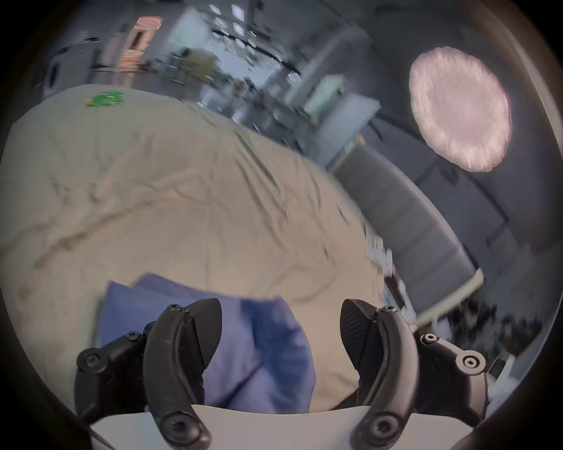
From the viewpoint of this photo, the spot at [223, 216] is 302 millimetres away.
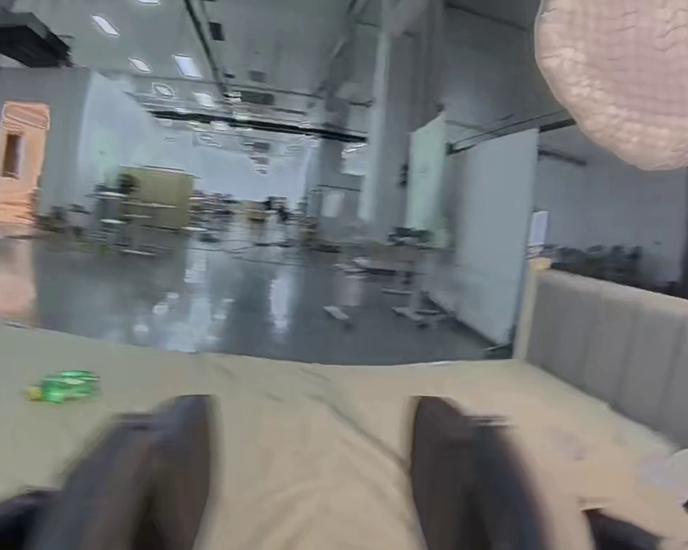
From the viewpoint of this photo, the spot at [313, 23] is 6875 millimetres away.
